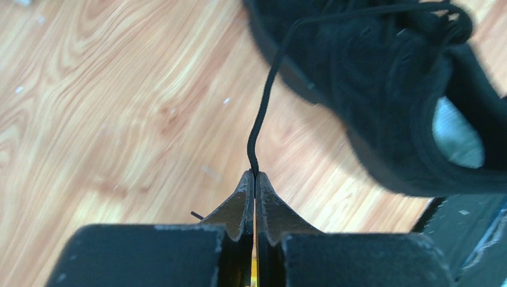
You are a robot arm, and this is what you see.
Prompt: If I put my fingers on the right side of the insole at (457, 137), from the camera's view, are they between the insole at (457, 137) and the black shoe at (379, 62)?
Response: No

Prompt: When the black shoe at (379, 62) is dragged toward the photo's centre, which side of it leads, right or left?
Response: Left

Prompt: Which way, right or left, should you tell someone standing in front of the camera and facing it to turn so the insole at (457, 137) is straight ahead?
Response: Left

